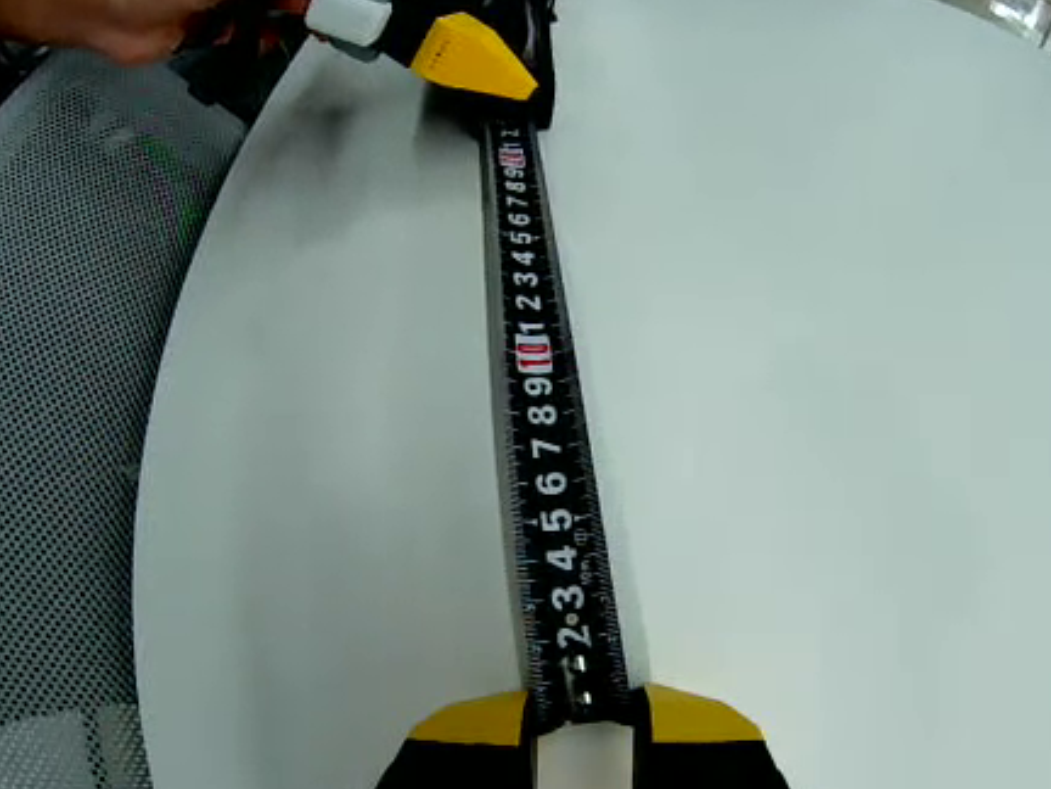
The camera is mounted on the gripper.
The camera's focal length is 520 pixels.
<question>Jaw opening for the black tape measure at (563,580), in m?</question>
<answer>Maybe 0.021 m.</answer>
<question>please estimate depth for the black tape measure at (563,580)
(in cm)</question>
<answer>That's 11.5 cm.</answer>
